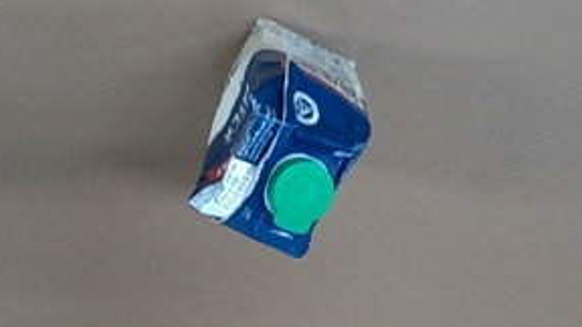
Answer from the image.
The green cap is approximately 3.2 cm in width.
In this image, the depth of the green cap is roughly 37.2 cm.
